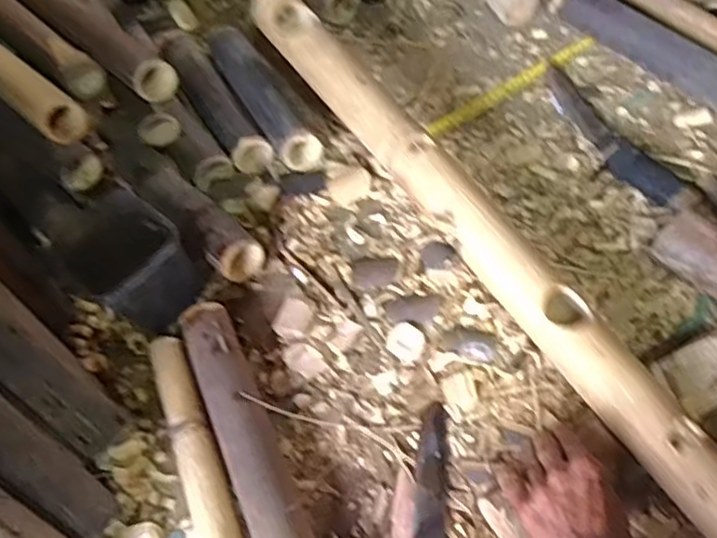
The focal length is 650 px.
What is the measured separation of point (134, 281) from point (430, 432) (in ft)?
1.161

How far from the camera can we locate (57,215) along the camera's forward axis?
81.6 cm

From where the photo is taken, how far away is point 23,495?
587mm

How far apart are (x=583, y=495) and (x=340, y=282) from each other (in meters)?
0.384

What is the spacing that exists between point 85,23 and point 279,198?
29.7 centimetres

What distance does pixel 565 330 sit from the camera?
0.600m

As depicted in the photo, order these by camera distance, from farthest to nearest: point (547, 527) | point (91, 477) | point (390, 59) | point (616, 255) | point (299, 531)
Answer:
point (390, 59) > point (616, 255) > point (91, 477) > point (299, 531) > point (547, 527)

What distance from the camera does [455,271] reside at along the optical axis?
0.758m

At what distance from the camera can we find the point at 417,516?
62.8 cm

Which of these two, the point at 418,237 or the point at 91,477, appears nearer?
the point at 91,477

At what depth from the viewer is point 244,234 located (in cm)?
78.1

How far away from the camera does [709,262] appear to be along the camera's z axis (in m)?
0.667

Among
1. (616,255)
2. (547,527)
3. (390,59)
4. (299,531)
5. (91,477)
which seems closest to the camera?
(547,527)

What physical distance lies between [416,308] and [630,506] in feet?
1.009

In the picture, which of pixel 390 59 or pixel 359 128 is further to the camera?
pixel 390 59

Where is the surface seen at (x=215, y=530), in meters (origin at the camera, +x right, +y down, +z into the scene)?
(-0.136, 0.252, 0.621)

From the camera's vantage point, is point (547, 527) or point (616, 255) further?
point (616, 255)

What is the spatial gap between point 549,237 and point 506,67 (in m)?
0.287

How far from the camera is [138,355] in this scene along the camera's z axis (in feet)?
2.531

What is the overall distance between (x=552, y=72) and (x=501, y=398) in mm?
478

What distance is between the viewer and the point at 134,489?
68.9 centimetres

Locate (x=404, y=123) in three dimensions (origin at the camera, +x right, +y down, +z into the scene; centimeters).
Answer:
(5.3, -16.3, 73.8)

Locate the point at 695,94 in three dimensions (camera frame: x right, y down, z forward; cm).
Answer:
(43.7, -22.6, 82.2)
